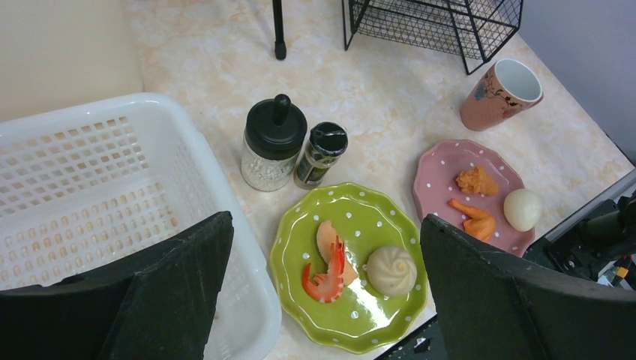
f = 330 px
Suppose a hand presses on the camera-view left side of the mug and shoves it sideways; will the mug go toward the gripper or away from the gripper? Away from the gripper
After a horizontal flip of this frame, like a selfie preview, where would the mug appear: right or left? Left
